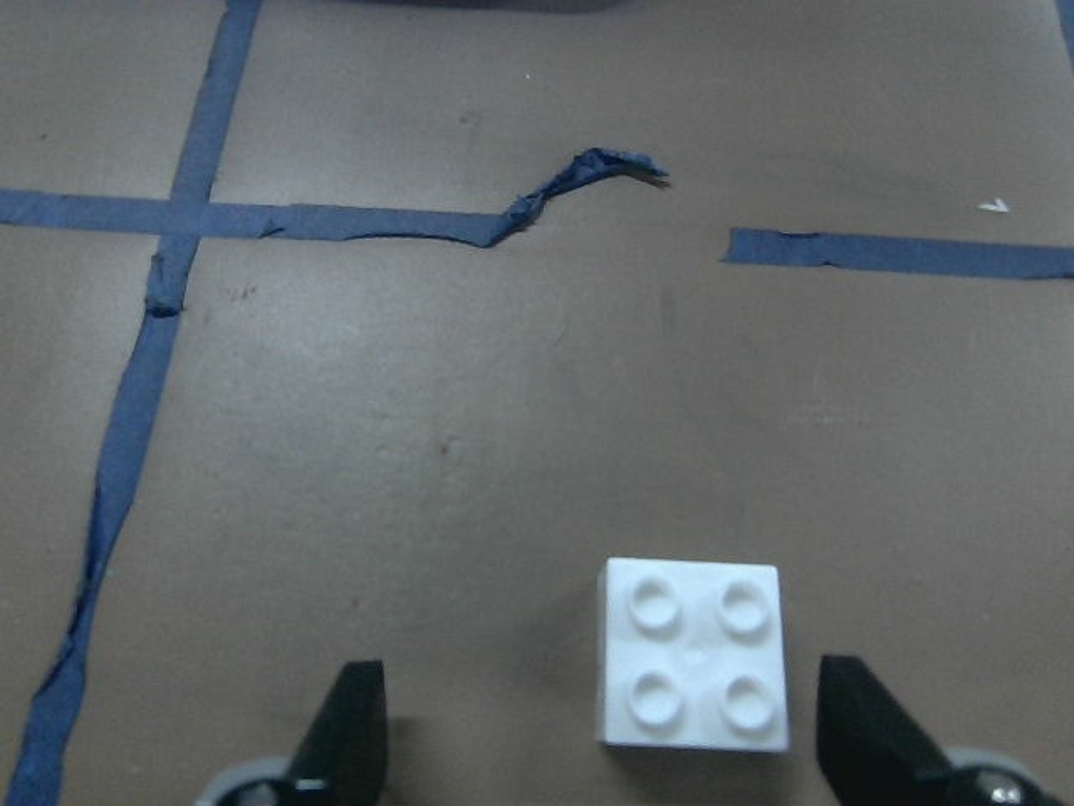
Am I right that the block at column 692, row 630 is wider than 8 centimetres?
nope
